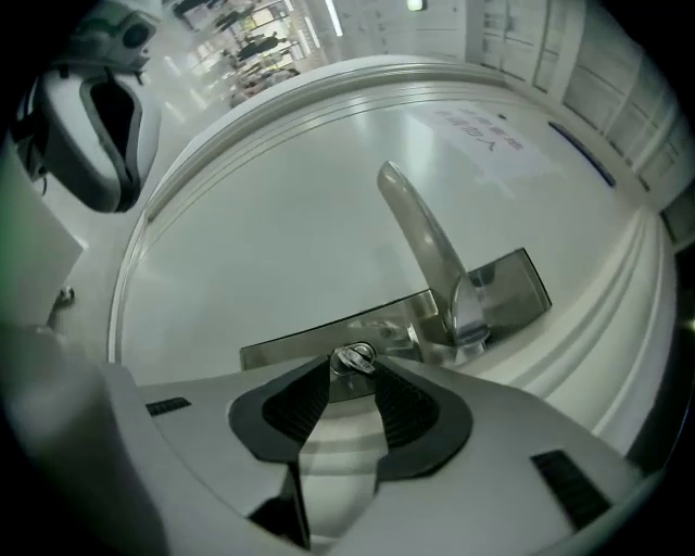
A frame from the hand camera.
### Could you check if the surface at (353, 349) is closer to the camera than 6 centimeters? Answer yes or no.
no

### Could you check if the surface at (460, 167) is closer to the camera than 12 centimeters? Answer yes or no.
no

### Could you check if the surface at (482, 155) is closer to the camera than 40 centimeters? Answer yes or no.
yes

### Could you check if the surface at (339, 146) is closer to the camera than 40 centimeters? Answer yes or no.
yes

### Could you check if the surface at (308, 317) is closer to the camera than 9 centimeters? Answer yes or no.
no

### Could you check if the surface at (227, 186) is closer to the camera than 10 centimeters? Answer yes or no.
no

